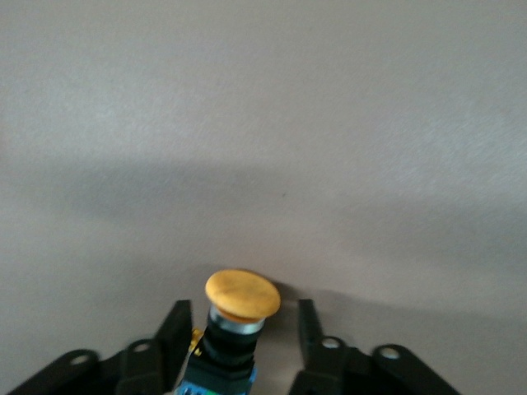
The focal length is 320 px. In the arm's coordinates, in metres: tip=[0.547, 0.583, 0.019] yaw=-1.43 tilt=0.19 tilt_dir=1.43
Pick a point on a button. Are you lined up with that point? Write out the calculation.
Button: pixel (240, 295)
Where the gripper would land: (244, 314)
Gap right in the picture ≈ 0.000 m
Gap up in the picture ≈ 0.014 m
Picture right, in the arm's axes = (cos(yaw), sin(yaw)) = (cos(-1.43), sin(-1.43)) = (0.140, -0.990)
Picture up, in the arm's axes = (-sin(yaw), cos(yaw)) = (0.990, 0.140)
Move = gap right × picture right + gap up × picture up = 0.000 × (0.140, -0.990) + 0.014 × (0.990, 0.140) = (0.014, 0.002) m
New position = tip + move = (0.547, 0.583) + (0.014, 0.002) = (0.561, 0.585) m
Distance to move = √(0.014² + 0.002²) = 0.014 m
Lined up (within 0.02 m)? 0.014 < 0.02, so yes
